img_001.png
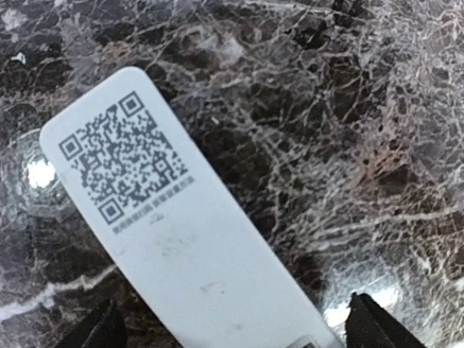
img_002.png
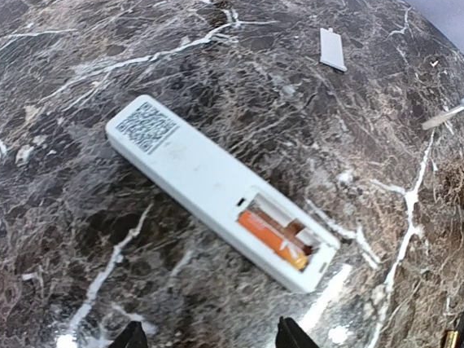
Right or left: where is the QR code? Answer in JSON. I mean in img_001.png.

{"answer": "left"}

